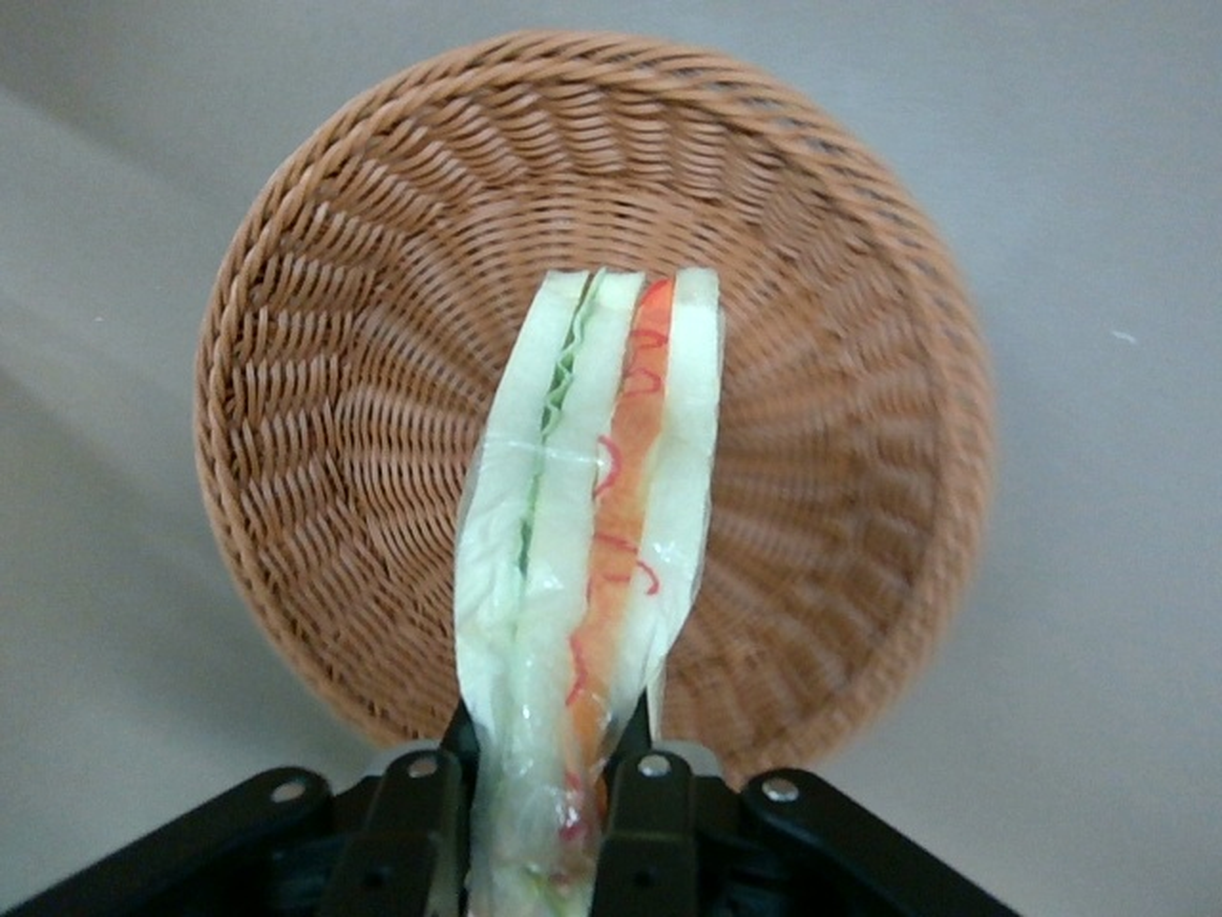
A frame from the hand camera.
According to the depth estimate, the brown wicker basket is 306 mm from the camera.
